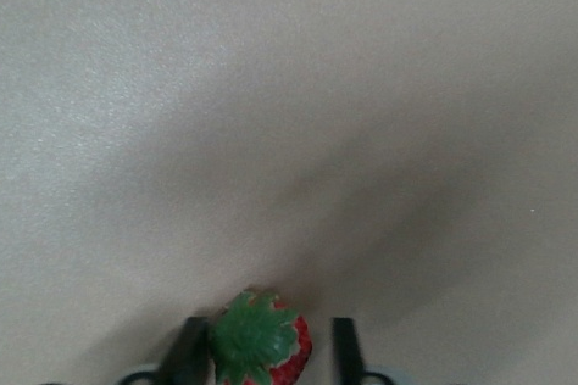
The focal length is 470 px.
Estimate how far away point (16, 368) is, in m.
0.15
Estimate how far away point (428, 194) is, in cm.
16.6
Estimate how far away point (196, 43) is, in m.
0.15
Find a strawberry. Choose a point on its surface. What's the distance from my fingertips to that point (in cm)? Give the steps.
Where the fingertips would meet: pixel (269, 344), depth ≈ 16.4 cm
Strawberry: pixel (259, 340), depth ≈ 14.1 cm
Ahead = object depth − fingertip depth = 14.1 − 16.4 = -2.3 cm
Right of the fingertips ≈ -0.2 cm
Down from the fingertips ≈ -1.0 cm
Straight-line distance = √(ahead² + right² + down²) = √((-2.3)² + (-0.2)² + (-1.0)²) = 2.5 cm
